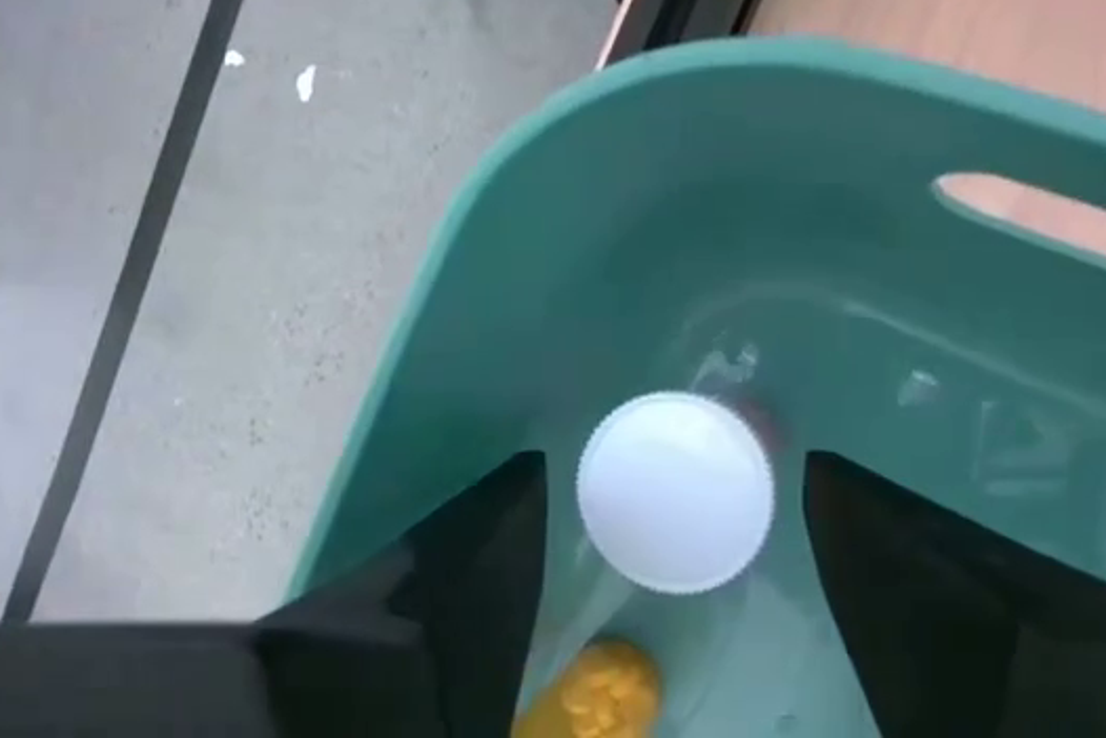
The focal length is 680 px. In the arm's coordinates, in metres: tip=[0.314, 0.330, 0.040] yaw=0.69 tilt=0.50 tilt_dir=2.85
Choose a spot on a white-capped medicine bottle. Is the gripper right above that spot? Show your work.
White-capped medicine bottle: pixel (673, 493)
Spot straight below the gripper: (680, 485)
Offset right in the picture ~ 0.005 m
Offset up in the picture ~ 0.003 m
Picture right, in the arm's axes = (cos(yaw), sin(yaw)) = (cos(0.69), sin(0.69)) = (0.771, 0.637)
Picture up, in the arm's axes = (-sin(yaw), cos(yaw)) = (-0.637, 0.771)
Move = offset right * picture right + offset up * picture up = 0.005 * (0.771, 0.637) + 0.003 * (-0.637, 0.771) = (0.002, 0.005) m
New position = tip + move = (0.314, 0.330) + (0.002, 0.005) = (0.316, 0.335) m
Length of the move = sqrt(0.002**2 + 0.005**2) = 0.005 m
Lined up (within 0.02 m)? 0.005 < 0.02, so yes
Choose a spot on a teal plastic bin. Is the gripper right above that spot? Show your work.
Teal plastic bin: pixel (568, 255)
Spot straight below the gripper: (680, 485)
Offset right in the picture ~ -0.011 m
Offset up in the picture ~ 0.034 m
Picture right, in the arm's axes = (cos(yaw), sin(yaw)) = (cos(0.69), sin(0.69)) = (0.771, 0.637)
Picture up, in the arm's axes = (-sin(yaw), cos(yaw)) = (-0.637, 0.771)
Move = offset right * picture right + offset up * picture up = -0.011 * (0.771, 0.637) + 0.034 * (-0.637, 0.771) = (-0.030, 0.019) m
New position = tip + move = (0.314, 0.330) + (-0.030, 0.019) = (0.284, 0.349) m
Length of the move = sqrt((-0.030)**2 + 0.019**2) = 0.036 m
Lined up (within 0.02 m)? 0.036 >= 0.02, so no
